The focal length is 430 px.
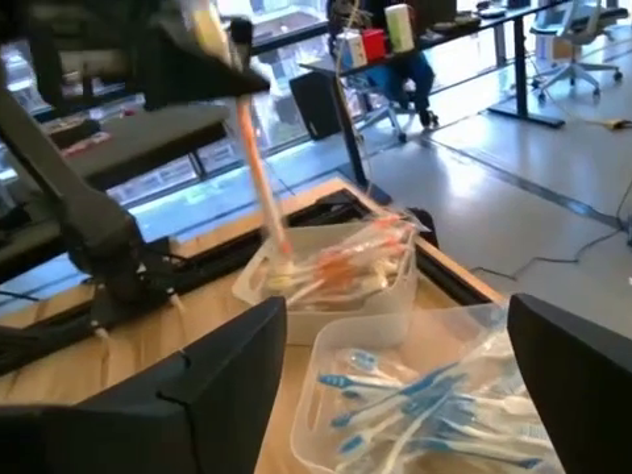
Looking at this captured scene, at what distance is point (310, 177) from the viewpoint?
3.147m

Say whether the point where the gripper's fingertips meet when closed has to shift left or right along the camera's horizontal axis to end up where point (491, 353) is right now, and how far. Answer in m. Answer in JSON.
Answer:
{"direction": "right", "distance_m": 0.111}

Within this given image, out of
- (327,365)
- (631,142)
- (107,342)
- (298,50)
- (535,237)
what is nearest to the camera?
(327,365)

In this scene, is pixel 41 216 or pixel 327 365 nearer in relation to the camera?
pixel 327 365

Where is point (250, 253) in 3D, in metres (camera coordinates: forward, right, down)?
(0.699, -0.101, 0.026)

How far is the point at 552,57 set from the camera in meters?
3.436

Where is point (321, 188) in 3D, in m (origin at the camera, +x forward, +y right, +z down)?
(0.846, 0.014, -0.095)

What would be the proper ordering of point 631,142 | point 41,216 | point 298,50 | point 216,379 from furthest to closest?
point 298,50, point 631,142, point 41,216, point 216,379

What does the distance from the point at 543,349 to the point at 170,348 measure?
55.6 cm

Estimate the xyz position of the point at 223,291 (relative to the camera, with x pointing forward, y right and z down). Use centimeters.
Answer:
(65.1, -13.4, 8.0)

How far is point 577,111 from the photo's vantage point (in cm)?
285.0

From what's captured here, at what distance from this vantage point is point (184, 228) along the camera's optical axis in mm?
3008

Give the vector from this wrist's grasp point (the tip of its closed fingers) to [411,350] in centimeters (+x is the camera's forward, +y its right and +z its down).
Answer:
(33.3, 7.7, 10.1)

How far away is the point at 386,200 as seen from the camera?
8.510ft

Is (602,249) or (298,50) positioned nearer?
(602,249)

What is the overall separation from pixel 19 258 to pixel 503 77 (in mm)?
4046

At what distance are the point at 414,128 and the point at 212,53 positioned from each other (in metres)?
3.414

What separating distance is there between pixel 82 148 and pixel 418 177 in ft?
6.733

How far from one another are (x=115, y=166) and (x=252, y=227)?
0.406 m

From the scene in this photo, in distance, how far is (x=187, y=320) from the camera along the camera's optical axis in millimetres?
616

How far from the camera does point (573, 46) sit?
3.274m

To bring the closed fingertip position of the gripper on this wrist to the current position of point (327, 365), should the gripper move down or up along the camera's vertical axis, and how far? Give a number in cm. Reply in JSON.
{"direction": "down", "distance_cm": 9.5}

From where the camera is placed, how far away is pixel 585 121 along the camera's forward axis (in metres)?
2.707

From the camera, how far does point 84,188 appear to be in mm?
592

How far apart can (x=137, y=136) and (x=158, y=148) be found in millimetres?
125

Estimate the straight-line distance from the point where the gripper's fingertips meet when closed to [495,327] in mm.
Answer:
267

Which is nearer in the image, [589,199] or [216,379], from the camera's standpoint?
[216,379]
